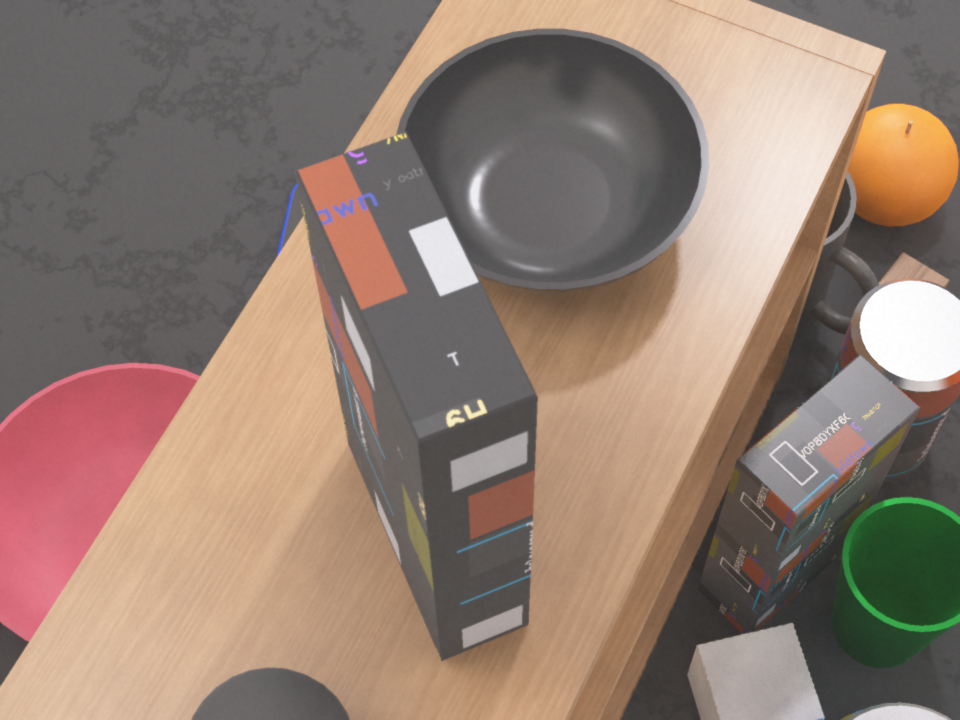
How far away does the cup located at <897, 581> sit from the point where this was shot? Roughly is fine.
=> about 0.90 m
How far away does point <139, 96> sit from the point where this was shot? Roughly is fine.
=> about 1.07 m
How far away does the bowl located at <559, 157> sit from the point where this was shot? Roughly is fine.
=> about 0.68 m
